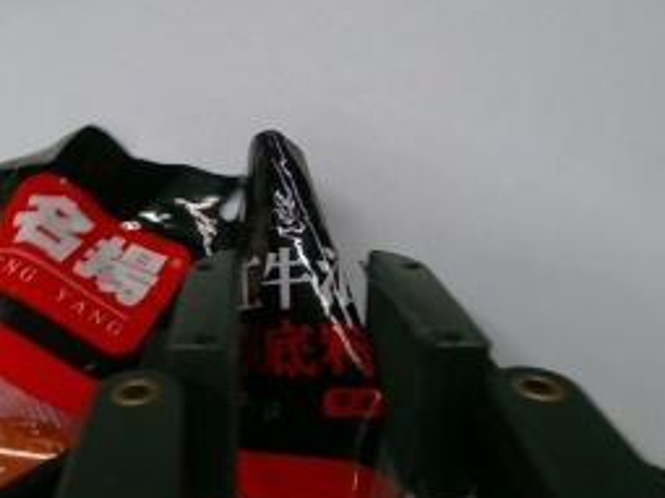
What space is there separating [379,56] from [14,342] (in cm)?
11.8

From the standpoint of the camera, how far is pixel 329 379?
7.6cm

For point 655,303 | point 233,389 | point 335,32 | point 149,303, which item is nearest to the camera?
point 233,389

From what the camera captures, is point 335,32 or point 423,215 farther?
point 335,32

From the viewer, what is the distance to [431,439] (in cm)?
7.1

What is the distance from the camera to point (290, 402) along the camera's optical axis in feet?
0.245

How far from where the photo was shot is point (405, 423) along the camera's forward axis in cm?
7.3

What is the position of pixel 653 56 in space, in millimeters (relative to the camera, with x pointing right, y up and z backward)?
(82, 50, -159)

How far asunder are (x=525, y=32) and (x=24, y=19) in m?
0.151

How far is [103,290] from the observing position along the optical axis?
0.334 ft

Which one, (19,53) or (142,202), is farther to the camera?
(19,53)

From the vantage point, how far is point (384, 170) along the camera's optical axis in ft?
0.454

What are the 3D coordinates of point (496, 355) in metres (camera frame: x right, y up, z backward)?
(0.031, -0.021, -0.114)

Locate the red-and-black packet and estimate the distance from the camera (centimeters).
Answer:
(97, 288), 10.2 centimeters

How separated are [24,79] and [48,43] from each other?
0.053 feet

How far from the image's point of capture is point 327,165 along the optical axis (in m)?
0.139

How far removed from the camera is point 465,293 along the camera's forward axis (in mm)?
121

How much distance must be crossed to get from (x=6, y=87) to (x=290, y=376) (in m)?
0.134
